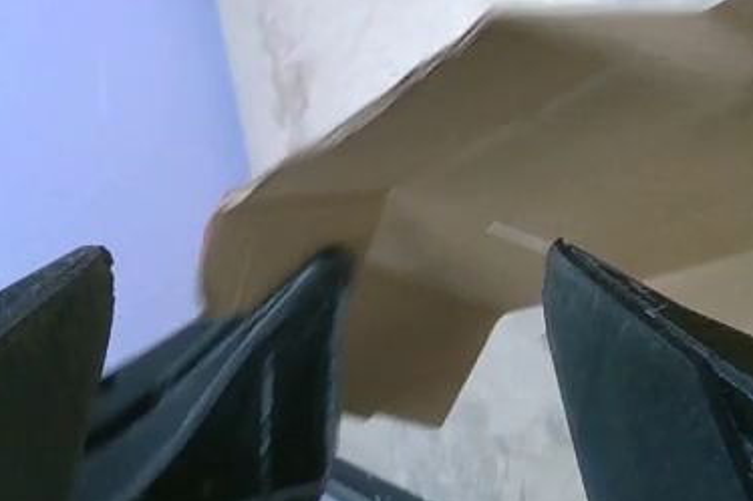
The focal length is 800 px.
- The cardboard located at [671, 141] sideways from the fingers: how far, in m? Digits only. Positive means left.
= -0.084
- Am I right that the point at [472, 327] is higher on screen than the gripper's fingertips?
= no
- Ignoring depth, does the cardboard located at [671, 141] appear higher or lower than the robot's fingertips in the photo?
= higher
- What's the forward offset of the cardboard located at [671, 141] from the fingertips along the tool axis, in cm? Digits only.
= 4.7
